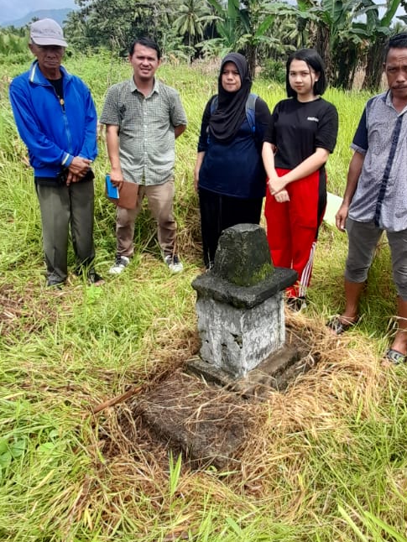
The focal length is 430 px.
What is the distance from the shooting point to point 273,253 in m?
2.72

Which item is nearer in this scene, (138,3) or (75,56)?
(75,56)

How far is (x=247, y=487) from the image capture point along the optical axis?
177 centimetres

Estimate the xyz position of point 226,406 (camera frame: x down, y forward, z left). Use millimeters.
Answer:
(588, 2035, -123)

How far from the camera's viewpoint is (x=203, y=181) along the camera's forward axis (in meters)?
2.79

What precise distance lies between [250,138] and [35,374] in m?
1.75

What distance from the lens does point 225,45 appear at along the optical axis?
461 inches

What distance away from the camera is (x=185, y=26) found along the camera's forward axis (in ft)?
69.4

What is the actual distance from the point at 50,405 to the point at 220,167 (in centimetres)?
156

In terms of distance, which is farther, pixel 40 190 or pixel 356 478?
pixel 40 190

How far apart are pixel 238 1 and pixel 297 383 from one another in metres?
12.9

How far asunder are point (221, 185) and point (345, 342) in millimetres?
1215

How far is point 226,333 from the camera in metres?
2.06

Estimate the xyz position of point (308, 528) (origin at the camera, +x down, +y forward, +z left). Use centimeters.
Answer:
(81, 147, -35)

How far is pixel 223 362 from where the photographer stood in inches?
85.0

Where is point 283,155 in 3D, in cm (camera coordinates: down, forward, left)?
(-70, 243, -48)

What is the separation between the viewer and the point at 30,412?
2.15m

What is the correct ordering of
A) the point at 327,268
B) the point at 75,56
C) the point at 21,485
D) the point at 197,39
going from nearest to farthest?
the point at 21,485 < the point at 327,268 < the point at 75,56 < the point at 197,39

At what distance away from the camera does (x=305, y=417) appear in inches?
76.4

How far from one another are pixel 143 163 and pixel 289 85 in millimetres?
1201

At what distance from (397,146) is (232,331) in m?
1.21

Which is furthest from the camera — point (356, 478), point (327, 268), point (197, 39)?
point (197, 39)

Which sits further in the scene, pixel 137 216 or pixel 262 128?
pixel 137 216
